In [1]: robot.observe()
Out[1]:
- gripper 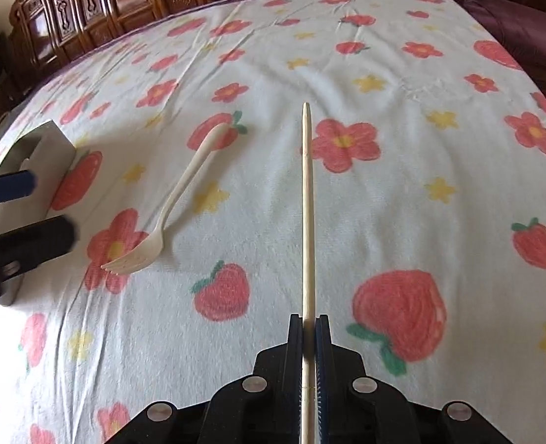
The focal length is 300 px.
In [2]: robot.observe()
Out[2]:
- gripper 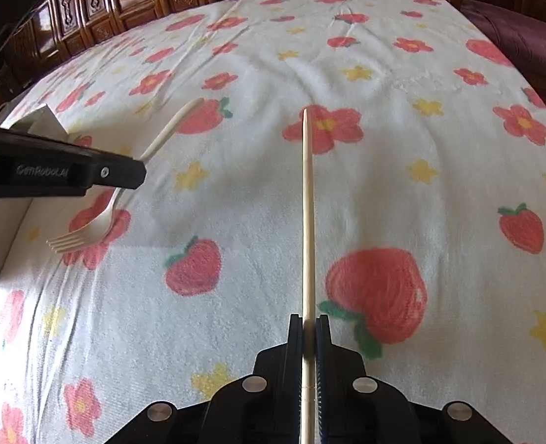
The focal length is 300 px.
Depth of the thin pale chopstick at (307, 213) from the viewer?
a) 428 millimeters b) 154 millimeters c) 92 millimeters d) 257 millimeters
b

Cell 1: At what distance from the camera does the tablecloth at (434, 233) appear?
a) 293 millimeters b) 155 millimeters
b

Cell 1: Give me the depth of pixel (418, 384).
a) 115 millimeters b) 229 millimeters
a

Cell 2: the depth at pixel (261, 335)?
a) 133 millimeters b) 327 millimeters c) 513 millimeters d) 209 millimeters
a

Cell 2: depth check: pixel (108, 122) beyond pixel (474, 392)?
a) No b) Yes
b

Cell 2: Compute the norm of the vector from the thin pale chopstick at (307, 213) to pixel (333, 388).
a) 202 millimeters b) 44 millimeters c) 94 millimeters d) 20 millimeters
c

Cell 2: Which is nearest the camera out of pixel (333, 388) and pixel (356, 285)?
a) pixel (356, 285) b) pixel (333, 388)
b

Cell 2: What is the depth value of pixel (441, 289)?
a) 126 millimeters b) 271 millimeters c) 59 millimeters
a

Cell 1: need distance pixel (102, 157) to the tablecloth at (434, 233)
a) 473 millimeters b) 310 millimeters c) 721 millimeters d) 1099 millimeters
b

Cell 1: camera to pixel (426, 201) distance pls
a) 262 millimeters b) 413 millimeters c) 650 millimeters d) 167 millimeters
d

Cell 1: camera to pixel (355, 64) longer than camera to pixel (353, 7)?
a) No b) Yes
a

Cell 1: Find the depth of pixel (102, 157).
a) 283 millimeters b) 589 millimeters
a

